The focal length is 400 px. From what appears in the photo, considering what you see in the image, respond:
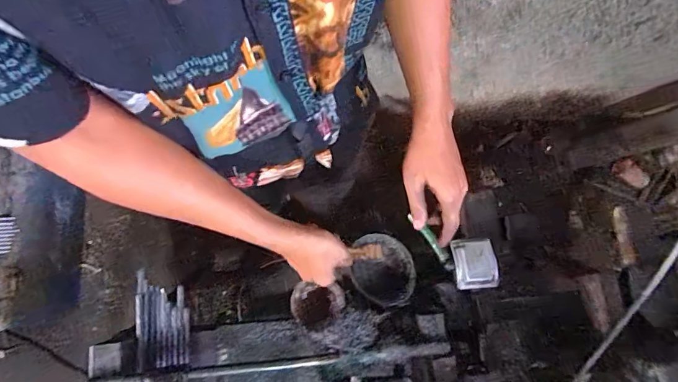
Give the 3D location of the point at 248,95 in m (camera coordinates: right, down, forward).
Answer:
(-0.080, -0.084, 0.357)

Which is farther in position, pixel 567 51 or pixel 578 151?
pixel 578 151

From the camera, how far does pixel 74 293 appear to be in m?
1.236

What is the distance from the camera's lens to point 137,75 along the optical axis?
26.9 centimetres

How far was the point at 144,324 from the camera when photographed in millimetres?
644

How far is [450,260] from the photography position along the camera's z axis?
28.51 inches

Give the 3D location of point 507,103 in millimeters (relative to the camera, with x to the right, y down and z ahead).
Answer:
(579, -302, 1393)

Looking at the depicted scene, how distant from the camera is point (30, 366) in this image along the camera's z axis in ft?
4.098

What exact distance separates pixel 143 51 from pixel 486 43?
93.7 cm

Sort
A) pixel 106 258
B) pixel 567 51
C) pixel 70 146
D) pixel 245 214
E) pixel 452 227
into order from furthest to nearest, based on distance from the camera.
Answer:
pixel 106 258 > pixel 567 51 > pixel 452 227 > pixel 245 214 > pixel 70 146

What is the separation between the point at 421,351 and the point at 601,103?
115.6 cm

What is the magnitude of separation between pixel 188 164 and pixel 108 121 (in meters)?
0.082

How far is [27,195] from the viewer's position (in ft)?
3.332

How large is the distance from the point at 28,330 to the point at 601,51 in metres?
1.729

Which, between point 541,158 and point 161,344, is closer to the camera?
point 161,344

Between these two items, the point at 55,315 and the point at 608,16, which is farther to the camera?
the point at 55,315

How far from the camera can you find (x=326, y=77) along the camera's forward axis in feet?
1.152

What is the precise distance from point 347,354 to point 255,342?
0.558ft

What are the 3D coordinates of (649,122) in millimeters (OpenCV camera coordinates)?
(971, -214, 1265)

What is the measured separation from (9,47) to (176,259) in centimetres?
49.8

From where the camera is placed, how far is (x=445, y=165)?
0.461m

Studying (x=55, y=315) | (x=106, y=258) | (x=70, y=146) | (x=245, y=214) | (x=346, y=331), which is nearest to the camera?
(x=70, y=146)

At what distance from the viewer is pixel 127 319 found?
1275 millimetres
